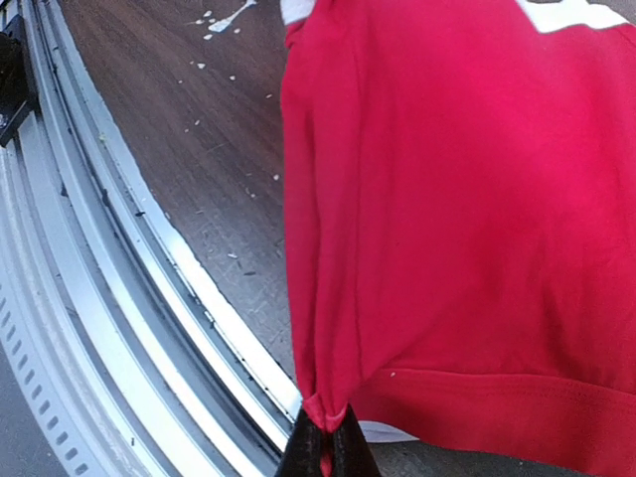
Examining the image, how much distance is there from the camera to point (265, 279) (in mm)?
136

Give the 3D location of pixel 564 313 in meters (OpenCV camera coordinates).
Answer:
(0.090, 0.029, 0.101)

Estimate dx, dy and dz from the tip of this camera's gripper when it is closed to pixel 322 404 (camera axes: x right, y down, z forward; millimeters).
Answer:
(-2, -10, -11)

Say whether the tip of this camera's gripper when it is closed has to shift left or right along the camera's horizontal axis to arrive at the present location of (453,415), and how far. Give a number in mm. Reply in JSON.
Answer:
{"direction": "right", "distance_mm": 43}

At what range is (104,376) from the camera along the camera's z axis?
5.48 inches

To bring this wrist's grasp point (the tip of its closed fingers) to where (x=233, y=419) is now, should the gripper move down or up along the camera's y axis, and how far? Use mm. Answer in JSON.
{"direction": "down", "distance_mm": 33}

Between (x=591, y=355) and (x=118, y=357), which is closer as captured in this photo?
(x=591, y=355)

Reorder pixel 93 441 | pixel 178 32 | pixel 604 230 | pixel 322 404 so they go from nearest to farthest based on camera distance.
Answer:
pixel 322 404 < pixel 604 230 < pixel 93 441 < pixel 178 32

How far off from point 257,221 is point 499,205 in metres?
0.10

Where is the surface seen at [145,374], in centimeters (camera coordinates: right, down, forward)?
(-8.5, 6.7, 13.8)

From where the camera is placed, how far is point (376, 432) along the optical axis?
11.8 centimetres

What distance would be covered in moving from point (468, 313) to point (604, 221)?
0.07 metres

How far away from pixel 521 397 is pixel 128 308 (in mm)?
174

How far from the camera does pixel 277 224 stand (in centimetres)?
13.9

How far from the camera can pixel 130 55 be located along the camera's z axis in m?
0.17

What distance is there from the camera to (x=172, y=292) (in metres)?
0.16

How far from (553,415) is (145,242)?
20.7 centimetres

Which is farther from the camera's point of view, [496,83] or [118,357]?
[118,357]

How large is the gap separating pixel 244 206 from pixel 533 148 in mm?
122

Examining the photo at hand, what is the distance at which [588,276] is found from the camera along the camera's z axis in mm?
101

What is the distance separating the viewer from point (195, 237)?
144 mm

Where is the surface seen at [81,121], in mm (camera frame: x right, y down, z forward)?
(-159, -76, 175)

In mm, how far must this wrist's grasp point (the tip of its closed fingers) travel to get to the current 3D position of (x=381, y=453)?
50

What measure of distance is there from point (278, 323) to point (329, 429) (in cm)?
6.1

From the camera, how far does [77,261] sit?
5.99 inches

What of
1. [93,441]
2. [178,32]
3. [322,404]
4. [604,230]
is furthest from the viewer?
[178,32]
